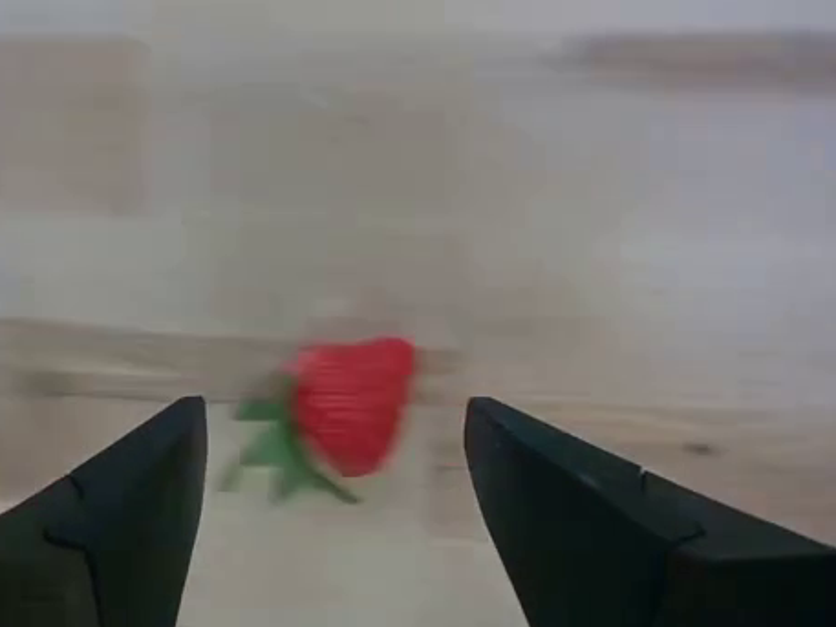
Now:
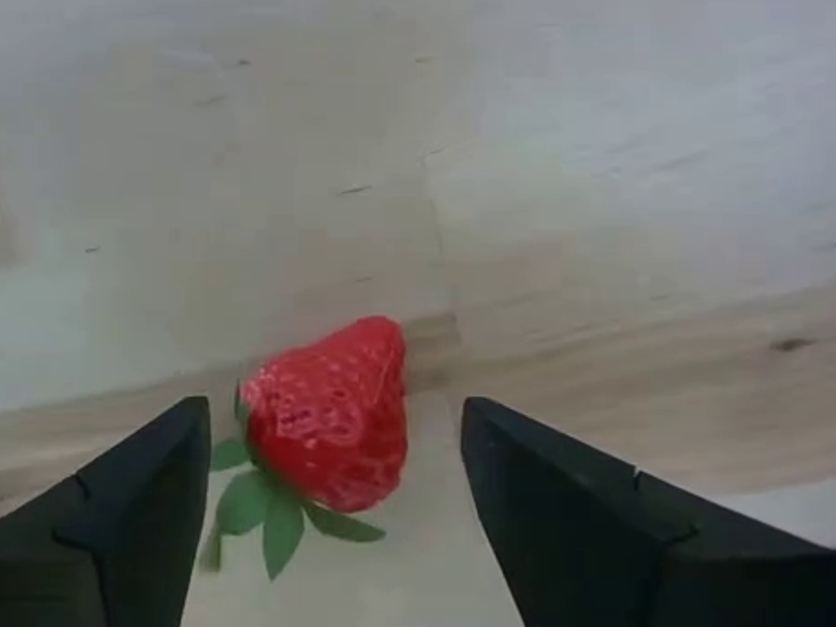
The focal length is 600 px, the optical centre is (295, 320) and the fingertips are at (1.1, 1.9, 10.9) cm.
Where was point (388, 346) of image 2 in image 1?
[405, 364]
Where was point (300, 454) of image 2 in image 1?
[322, 421]
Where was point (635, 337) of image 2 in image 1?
[593, 410]
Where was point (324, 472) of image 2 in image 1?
[337, 440]
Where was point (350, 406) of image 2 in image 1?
[369, 397]
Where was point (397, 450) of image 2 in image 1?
[391, 441]
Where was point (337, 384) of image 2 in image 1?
[364, 379]
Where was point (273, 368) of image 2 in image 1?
[317, 352]
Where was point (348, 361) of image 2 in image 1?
[375, 364]
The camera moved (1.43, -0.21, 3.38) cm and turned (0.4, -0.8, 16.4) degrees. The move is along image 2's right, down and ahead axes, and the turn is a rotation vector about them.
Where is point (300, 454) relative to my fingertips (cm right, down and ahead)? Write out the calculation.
Match in image 1: (322, 421)
Lens distortion: small
Without the rotation = (322, 421) rotated by (-0.4, 0.8, -16.4) degrees = (358, 412)
Disparity in x = 358 - 300 = 58 px
Pixels from centre = 358 - 295 = 63 px
Depth = (focal length * move right - pixels from centre * move ahead) / disparity = (600 * 1.43 - 63 * 3.38) / 58 = (858 - 212.94) / 58 = 645.06 / 58 = 11.1 cm
Right of the camera = (x - centre x) * depth / focal length = (300 - 295) * 11.1 / 600 = 0.1 cm
Down from the camera = (y - centre y) * depth / focal length = (454 - 320) * 11.1 / 600 = 2.5 cm
From the fingertips = (right, down, depth) - fingertips = (0.1, 2.5, 11.1) - (1.1, 1.9, 10.9) = (-1.0, 0.6, 0.2) cm
Would closing now pinch that exact spot? yes
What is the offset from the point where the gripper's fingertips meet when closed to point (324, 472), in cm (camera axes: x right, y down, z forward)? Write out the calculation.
Match in image 1: (337, 440)
Lens distortion: small
Without the rotation = (337, 440) rotated by (-0.4, 0.8, -16.4) degrees = (378, 426)
Disparity in x = 378 - 324 = 54 px
Pixels from centre = 378 - 295 = 83 px
Depth = (focal length * move right - pixels from centre * move ahead) / disparity = (600 * 1.43 - 83 * 3.38) / 54 = (858 - 280.54) / 54 = 577.46 / 54 = 10.7 cm
Right of the camera = (x - centre x) * depth / focal length = (324 - 295) * 10.7 / 600 = 0.5 cm
Down from the camera = (y - centre y) * depth / focal length = (472 - 320) * 10.7 / 600 = 2.7 cm
From the fingertips = (right, down, depth) - fingertips = (0.5, 2.7, 10.7) - (1.1, 1.9, 10.9) = (-0.6, 0.8, -0.2) cm
Would closing now pinch that exact spot? yes
